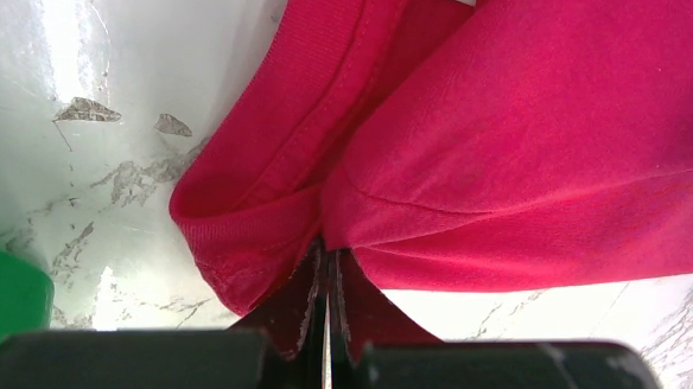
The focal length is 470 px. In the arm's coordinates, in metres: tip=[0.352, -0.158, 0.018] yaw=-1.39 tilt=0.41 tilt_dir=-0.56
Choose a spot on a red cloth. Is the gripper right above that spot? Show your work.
Red cloth: at (512, 142)
Going straight down, the gripper lands at: (321, 235)
Error right in the picture: about 0.052 m
Error up in the picture: about 0.037 m
Picture right, in the arm's axes = (cos(yaw), sin(yaw)) = (cos(-1.39), sin(-1.39)) = (0.180, -0.984)
Picture up, in the arm's axes = (-sin(yaw), cos(yaw)) = (0.984, 0.180)
Move = error right * picture right + error up * picture up = 0.052 * (0.180, -0.984) + 0.037 * (0.984, 0.180) = (0.046, -0.045) m
New position = tip + move = (0.352, -0.158) + (0.046, -0.045) = (0.398, -0.203) m
Length of the move = sqrt(0.046^2 + (-0.045)^2) = 0.064 m
Lined up (within 0.02 m)? 0.064 >= 0.02, so no
